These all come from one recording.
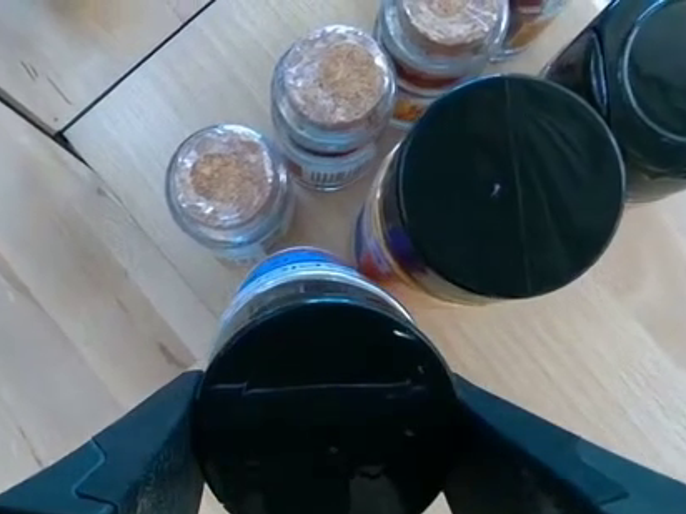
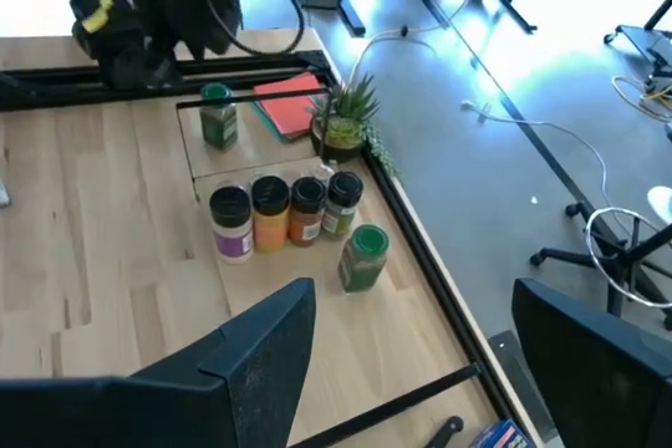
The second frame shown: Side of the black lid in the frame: left.
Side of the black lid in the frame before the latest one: right.
